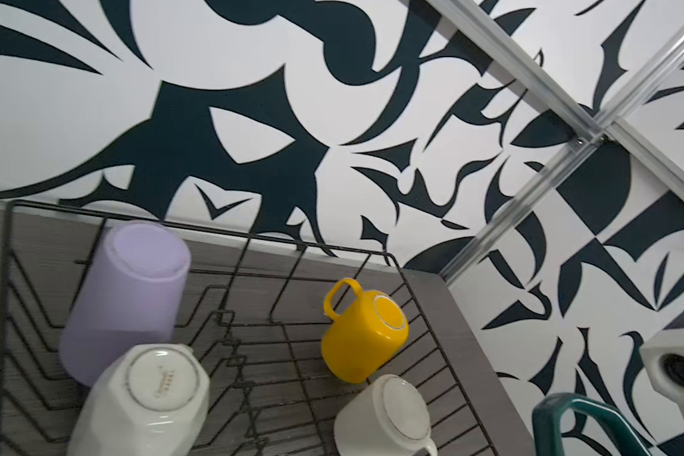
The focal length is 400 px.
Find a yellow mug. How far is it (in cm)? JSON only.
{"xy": [366, 334], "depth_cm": 49.0}
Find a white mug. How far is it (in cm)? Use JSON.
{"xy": [382, 426], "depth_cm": 41.6}
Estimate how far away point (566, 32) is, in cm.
58.3
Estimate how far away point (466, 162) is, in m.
0.732
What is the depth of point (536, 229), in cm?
85.4
